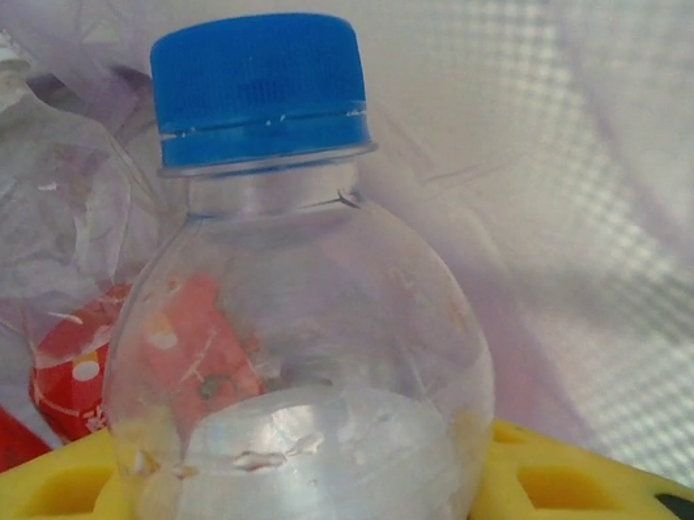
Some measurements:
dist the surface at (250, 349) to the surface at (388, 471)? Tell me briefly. It comes to 2.1 cm.
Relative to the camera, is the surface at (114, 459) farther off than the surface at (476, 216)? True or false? false
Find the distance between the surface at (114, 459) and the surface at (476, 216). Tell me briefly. Straight line: 17.5 cm.
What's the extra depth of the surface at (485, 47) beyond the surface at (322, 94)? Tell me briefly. I'd say 14.2 cm.
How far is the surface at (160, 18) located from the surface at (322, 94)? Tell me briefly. 15.5 cm or so.
